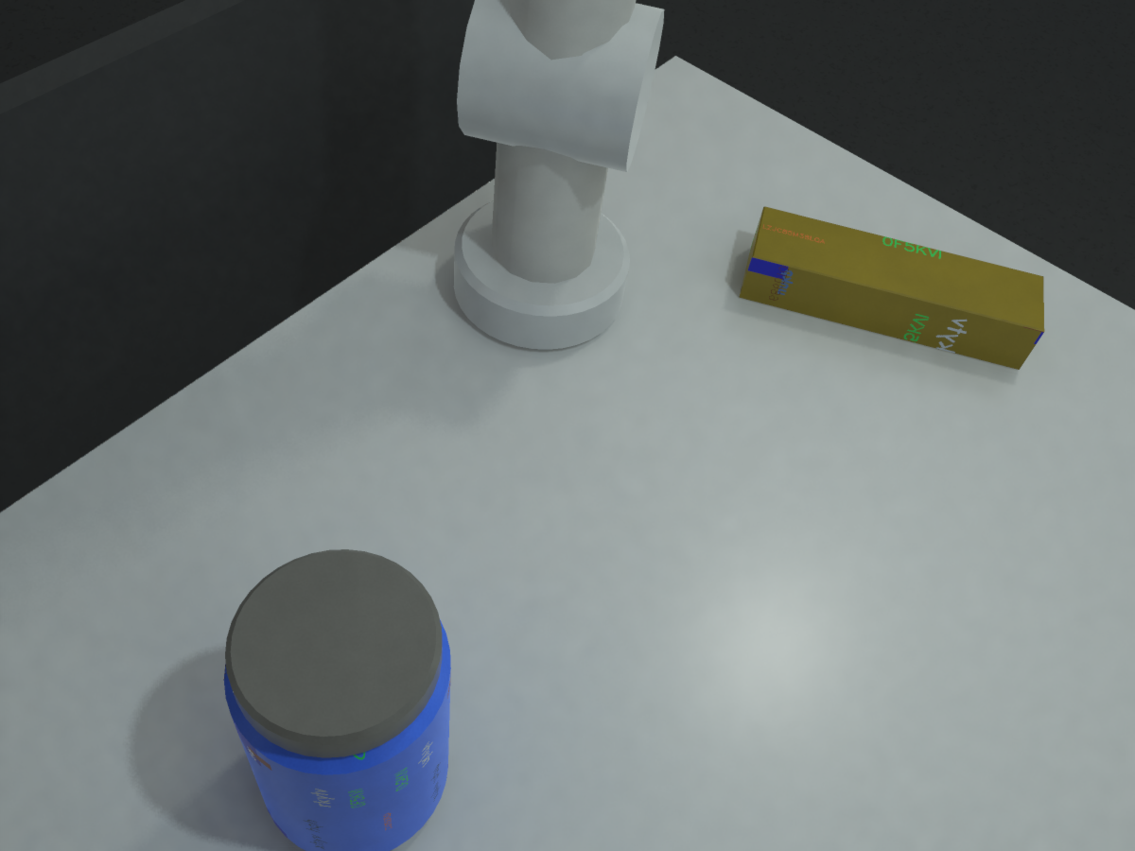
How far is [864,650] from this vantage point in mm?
509

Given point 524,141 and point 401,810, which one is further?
point 524,141

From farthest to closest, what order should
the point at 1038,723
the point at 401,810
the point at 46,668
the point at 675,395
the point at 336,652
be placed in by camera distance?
the point at 675,395 → the point at 1038,723 → the point at 46,668 → the point at 401,810 → the point at 336,652

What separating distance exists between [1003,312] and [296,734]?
458 millimetres

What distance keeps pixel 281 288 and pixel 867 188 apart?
40.4 centimetres

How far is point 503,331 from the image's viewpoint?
592mm

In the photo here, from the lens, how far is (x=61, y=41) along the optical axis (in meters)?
1.962

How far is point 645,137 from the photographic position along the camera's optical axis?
0.727 metres

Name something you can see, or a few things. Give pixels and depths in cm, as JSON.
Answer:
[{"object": "box", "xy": [895, 288], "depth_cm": 61.1}]

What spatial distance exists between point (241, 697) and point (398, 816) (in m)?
0.095

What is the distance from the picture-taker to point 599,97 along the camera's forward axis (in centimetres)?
47.9

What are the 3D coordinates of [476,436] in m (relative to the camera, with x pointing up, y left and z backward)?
(-0.006, 0.048, -0.562)

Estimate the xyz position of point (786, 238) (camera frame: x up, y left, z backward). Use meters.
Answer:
(0.109, -0.128, -0.628)

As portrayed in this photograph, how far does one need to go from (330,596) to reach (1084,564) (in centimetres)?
39.3

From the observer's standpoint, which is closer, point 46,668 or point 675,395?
point 46,668

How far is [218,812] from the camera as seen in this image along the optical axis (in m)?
0.436

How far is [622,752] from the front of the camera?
1.533 feet

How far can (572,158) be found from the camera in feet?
1.704
